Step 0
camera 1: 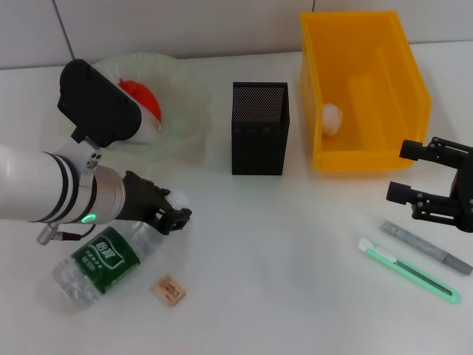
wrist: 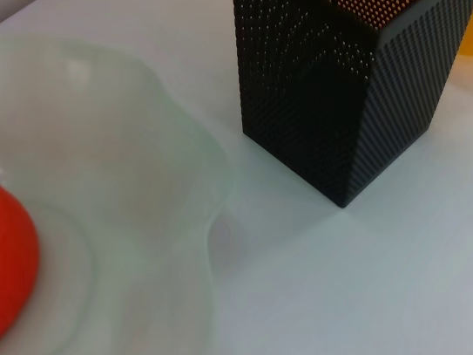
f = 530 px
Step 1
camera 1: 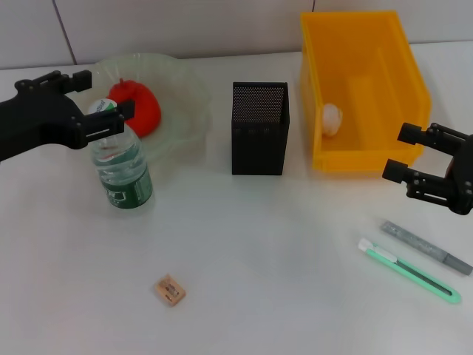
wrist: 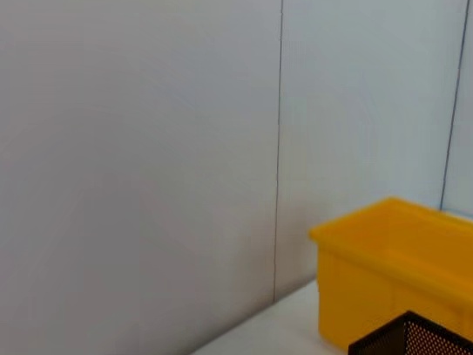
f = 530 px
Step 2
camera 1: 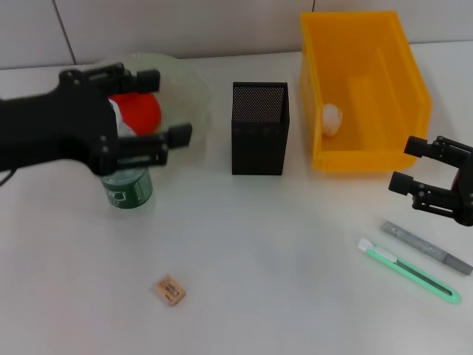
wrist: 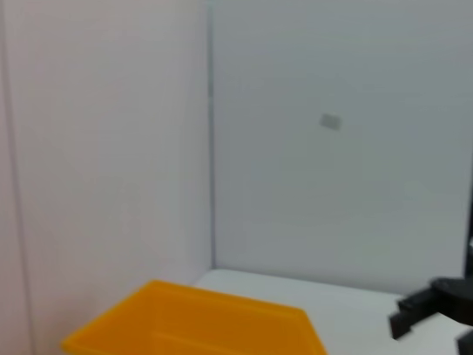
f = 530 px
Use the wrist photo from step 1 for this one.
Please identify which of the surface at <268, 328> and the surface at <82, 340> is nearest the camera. The nearer one is the surface at <82, 340>.
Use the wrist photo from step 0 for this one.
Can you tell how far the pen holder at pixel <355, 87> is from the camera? The camera is 19.3 centimetres from the pen holder at pixel <355, 87>.
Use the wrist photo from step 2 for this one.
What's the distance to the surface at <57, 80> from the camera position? Depth: 55.0 centimetres.
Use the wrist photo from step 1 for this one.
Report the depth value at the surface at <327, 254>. Around 50.5 centimetres.
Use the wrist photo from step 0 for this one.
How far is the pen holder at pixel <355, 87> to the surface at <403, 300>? About 9.7 centimetres apart.
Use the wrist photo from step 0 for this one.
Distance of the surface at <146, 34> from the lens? I'd say 33.7 centimetres.
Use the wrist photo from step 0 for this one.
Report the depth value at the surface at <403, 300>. 22.9 centimetres or so.
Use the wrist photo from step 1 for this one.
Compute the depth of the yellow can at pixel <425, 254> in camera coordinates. 56.8 centimetres.
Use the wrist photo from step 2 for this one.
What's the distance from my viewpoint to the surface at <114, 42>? It's about 62.6 centimetres away.
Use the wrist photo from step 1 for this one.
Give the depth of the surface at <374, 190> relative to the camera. Depth: 72.8 centimetres.
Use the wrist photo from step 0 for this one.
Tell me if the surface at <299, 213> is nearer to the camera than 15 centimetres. no
